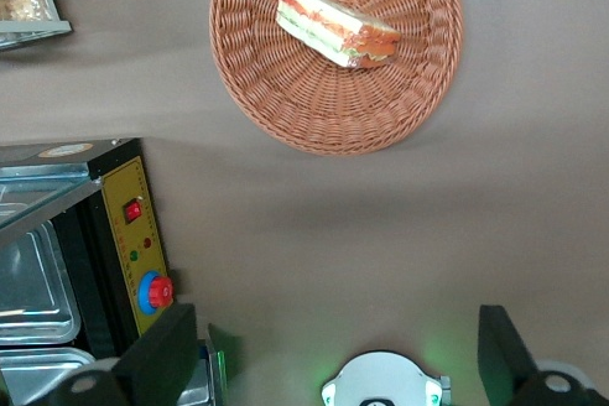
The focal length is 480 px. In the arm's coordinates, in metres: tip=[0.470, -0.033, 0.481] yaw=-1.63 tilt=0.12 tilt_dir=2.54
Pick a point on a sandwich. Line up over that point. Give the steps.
Sandwich: at (337, 29)
Where the gripper would land: (387, 104)
Gap right in the image ≈ -0.047 m
Gap up in the image ≈ 0.093 m
Image right, in the arm's axes = (cos(yaw), sin(yaw)) = (cos(-1.63), sin(-1.63)) = (-0.059, -0.998)
Image up, in the arm's axes = (-sin(yaw), cos(yaw)) = (0.998, -0.059)
Move = gap right · image right + gap up · image up = -0.047 · (-0.059, -0.998) + 0.093 · (0.998, -0.059) = (0.096, 0.041) m
Target = tip + move = (0.470, -0.033) + (0.096, 0.041) = (0.566, 0.008) m
Distance to move = √(0.096² + 0.041²) = 0.104 m
Lined up before moving (within 0.02 m)? 0.104 ≥ 0.02, so no
